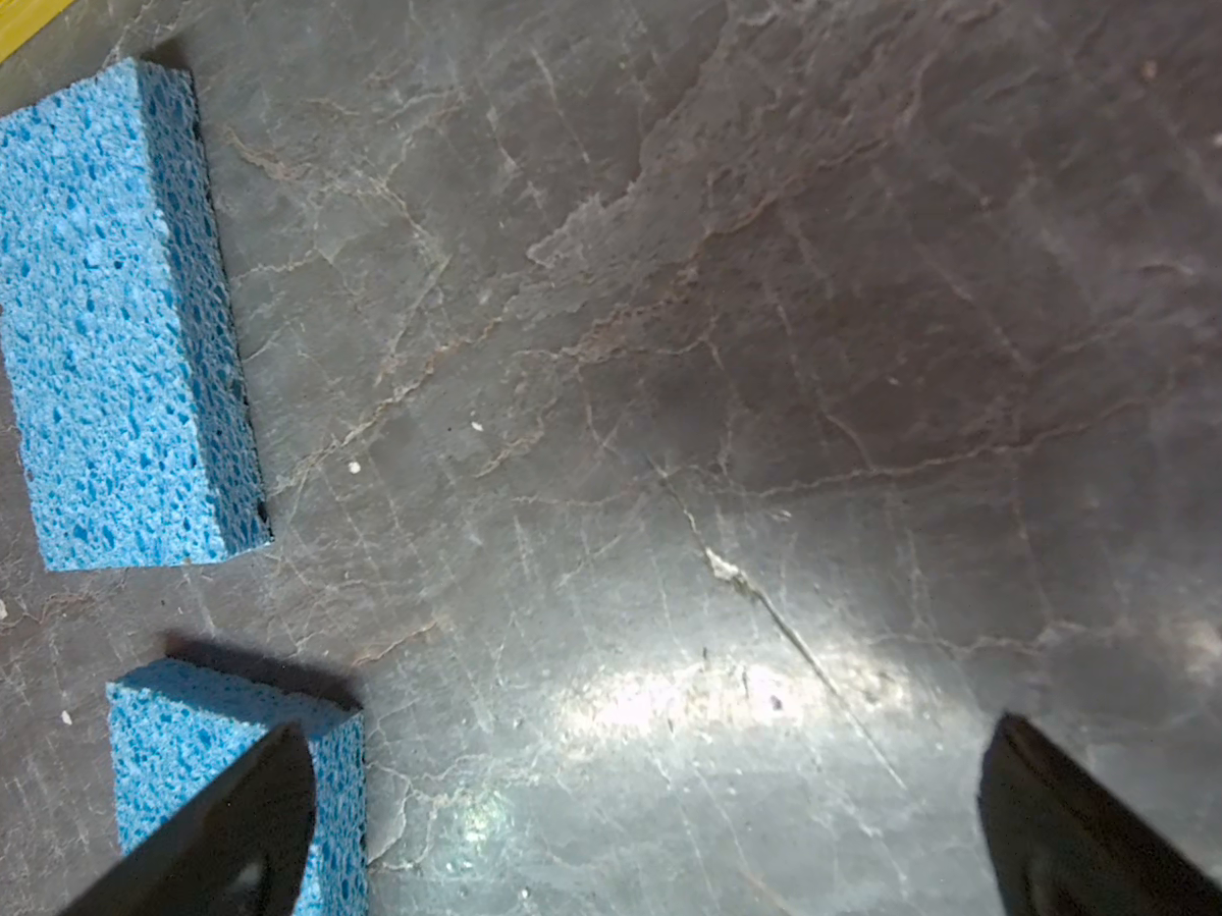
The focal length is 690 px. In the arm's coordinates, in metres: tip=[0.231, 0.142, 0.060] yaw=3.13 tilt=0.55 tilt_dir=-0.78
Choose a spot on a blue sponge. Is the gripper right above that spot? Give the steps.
Blue sponge: pixel (90, 172)
Spot straight below the gripper: (728, 618)
Offset right in the picture ≈ -0.164 m
Offset up in the picture ≈ 0.092 m
Picture right, in the arm's axes = (cos(yaw), sin(yaw)) = (cos(3.13), sin(3.13)) = (-1.000, 0.012)
Picture up, in the arm's axes = (-sin(yaw), cos(yaw)) = (-0.012, -1.000)
Move = offset right × picture right + offset up × picture up = -0.164 × (-1.000, 0.012) + 0.092 × (-0.012, -1.000) = (0.163, -0.094) m
Goal = tip + move = (0.231, 0.142) + (0.163, -0.094) = (0.394, 0.048) m
Distance to move = √(0.163² + (-0.094)²) = 0.188 m
Lined up (within 0.02 m)? 0.188 ≥ 0.02, so no
